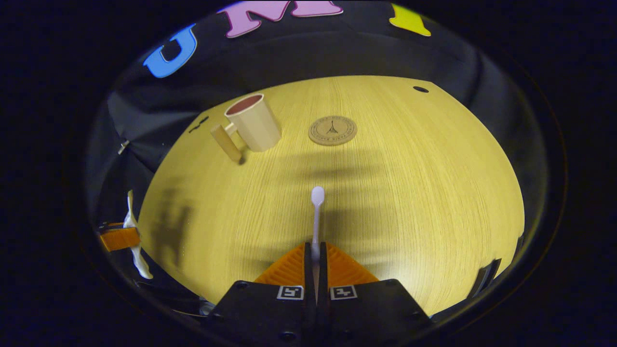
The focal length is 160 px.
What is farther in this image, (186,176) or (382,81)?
(382,81)

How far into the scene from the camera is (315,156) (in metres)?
0.247

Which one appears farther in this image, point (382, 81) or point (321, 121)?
point (382, 81)

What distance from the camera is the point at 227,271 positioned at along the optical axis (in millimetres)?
165

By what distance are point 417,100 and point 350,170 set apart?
32.3 centimetres

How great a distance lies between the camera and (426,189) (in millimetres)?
169

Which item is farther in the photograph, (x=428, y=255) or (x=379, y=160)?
(x=379, y=160)

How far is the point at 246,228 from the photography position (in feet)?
0.661

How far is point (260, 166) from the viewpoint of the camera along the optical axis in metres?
0.265

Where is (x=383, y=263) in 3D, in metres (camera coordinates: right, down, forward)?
(0.085, 0.109, 0.135)

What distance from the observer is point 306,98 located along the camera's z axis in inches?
15.16

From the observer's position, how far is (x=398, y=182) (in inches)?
7.38

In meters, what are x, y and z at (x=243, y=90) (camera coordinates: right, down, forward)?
(-0.283, -0.426, 0.519)

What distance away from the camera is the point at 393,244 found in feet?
0.477

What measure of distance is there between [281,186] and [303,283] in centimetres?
16.9

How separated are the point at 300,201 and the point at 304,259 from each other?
0.353ft

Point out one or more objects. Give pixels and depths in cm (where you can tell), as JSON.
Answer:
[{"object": "beige cup", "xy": [253, 122], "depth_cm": 23.3}, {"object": "round coaster", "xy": [332, 130], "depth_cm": 27.3}, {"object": "white spoon", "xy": [316, 212]}]
